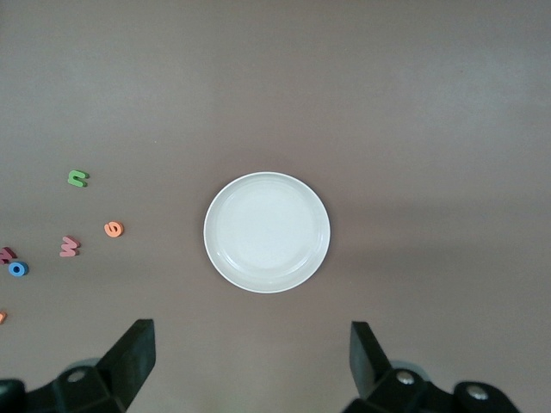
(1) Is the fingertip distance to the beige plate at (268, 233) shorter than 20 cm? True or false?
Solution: false
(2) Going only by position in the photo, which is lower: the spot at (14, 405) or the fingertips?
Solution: the spot at (14, 405)
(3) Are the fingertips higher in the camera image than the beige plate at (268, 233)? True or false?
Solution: false
